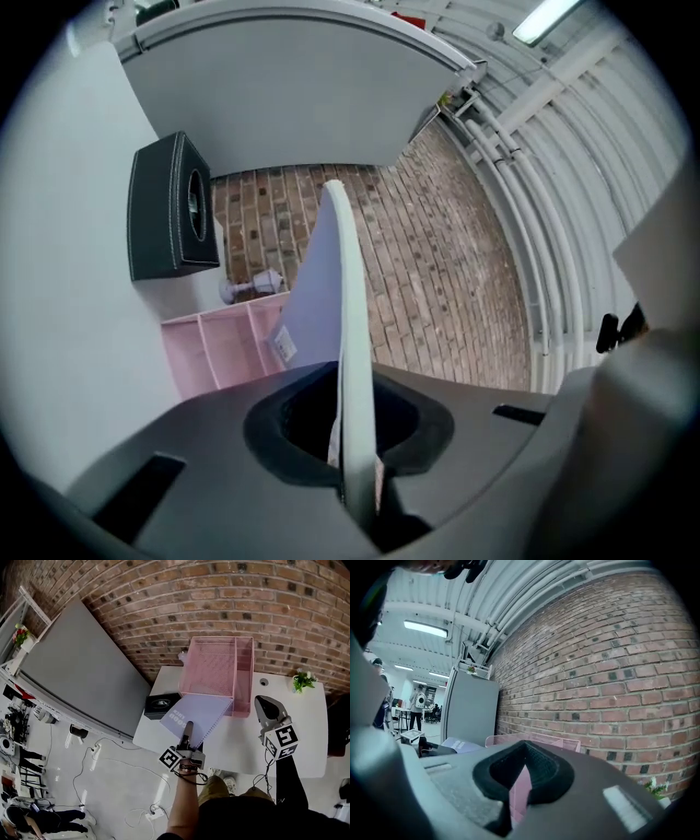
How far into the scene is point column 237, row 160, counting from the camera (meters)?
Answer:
0.448 meters.
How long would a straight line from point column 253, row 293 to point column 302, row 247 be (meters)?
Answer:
0.229 meters.
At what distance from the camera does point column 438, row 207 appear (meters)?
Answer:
0.823 meters.
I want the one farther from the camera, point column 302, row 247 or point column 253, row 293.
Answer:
Point column 302, row 247.
